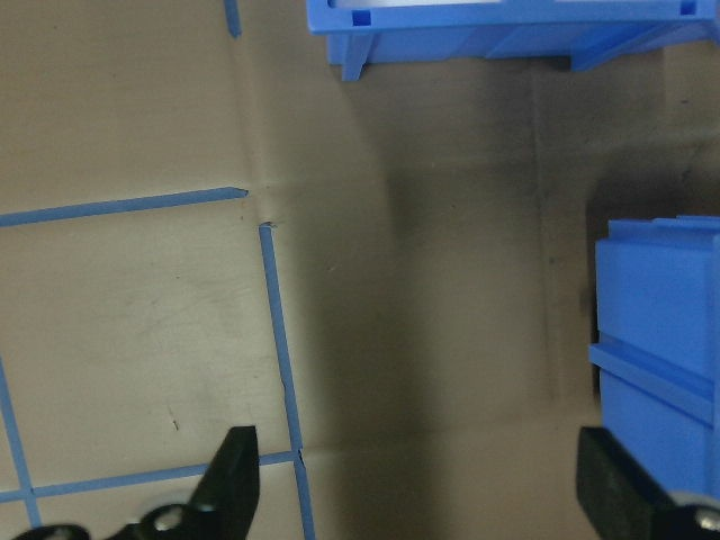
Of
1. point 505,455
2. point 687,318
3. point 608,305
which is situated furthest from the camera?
point 505,455

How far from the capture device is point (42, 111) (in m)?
0.413

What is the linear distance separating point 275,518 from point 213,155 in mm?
329

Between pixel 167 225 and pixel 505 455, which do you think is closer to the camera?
pixel 167 225

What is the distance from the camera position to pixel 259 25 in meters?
0.414

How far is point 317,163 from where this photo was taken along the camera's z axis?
0.434 meters

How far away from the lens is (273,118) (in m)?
0.426

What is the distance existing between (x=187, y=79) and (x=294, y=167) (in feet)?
0.356

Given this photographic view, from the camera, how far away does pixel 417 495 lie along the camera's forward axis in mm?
485

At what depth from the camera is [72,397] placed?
1.476 feet

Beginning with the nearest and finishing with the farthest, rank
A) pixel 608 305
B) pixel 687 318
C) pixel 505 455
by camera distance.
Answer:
pixel 687 318 < pixel 608 305 < pixel 505 455

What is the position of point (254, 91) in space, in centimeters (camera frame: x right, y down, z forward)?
(-8.9, -14.5, 42.2)

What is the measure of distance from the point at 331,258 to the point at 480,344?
0.155 m

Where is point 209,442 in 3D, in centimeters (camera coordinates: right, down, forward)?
(-13.8, 15.4, 46.4)

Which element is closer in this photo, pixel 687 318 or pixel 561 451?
pixel 687 318

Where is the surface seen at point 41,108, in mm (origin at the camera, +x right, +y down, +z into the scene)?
(-258, -129, 413)

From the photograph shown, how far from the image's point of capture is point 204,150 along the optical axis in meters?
0.426

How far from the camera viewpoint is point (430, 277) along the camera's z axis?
1.491 ft

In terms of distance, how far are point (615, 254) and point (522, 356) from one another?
0.402 feet

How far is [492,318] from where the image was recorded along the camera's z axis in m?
0.464

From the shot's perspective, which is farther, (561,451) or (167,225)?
(561,451)

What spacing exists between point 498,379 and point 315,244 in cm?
20.6

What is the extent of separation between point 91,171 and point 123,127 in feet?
0.145
